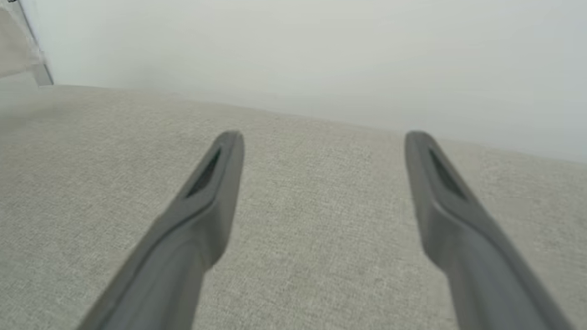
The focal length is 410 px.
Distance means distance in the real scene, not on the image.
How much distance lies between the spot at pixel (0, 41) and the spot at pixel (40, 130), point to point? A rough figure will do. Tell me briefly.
approx 106 mm
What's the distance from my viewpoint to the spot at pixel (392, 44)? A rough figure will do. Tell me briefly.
It's roughly 527 mm from the lens.
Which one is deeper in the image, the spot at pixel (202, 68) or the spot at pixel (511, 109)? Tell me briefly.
the spot at pixel (202, 68)
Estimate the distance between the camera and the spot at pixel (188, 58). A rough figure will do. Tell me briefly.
696 mm from the camera.
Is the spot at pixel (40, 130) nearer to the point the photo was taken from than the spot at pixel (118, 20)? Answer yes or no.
Yes
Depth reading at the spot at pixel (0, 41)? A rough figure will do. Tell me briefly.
Approximately 428 mm.
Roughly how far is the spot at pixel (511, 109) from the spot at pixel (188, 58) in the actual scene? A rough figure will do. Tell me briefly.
They're about 512 mm apart.
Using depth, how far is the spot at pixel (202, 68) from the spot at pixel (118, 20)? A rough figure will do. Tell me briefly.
Roughly 184 mm in a straight line.
